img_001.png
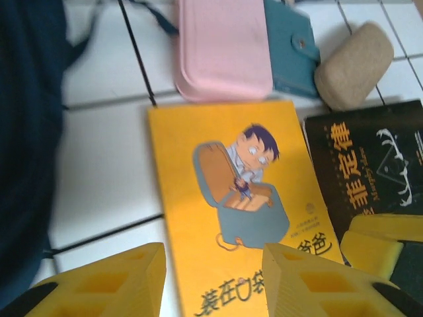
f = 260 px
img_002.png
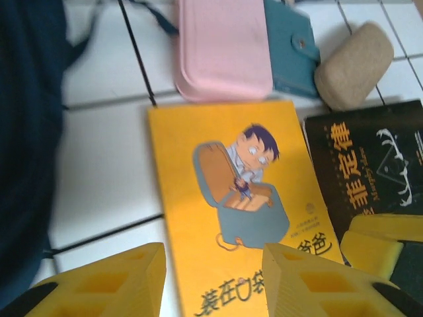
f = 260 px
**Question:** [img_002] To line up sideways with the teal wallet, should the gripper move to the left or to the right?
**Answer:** right

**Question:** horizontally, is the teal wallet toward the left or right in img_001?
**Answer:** right

